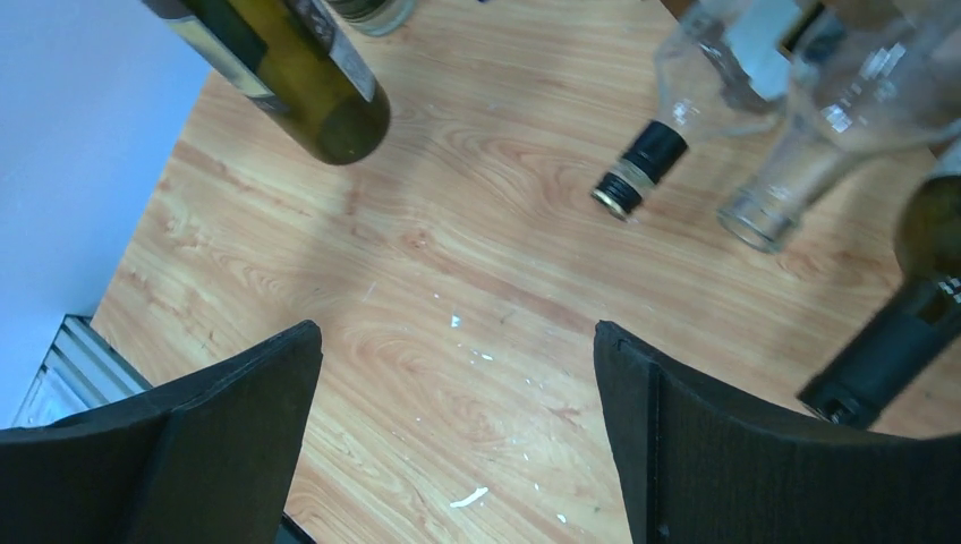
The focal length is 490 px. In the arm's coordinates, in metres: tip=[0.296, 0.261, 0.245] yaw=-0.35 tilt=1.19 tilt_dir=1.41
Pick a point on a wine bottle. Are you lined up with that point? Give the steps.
Wine bottle: pixel (912, 329)
Where the gripper would land if lowered vertically: (599, 376)
Offset right in the image: about 0.153 m
Offset up in the image: about 0.011 m
Image right, in the arm's axes = (cos(yaw), sin(yaw)) = (cos(-0.35), sin(-0.35)) = (0.939, -0.343)
Image up, in the arm's axes = (-sin(yaw), cos(yaw)) = (0.343, 0.939)
Move = offset right * image right + offset up * image up = 0.153 * (0.939, -0.343) + 0.011 * (0.343, 0.939) = (0.147, -0.042) m
Target = tip + move = (0.296, 0.261) + (0.147, -0.042) = (0.443, 0.219) m
Length of the move = sqrt(0.147^2 + (-0.042)^2) = 0.153 m
Lined up (within 0.02 m)? 0.153 >= 0.02, so no
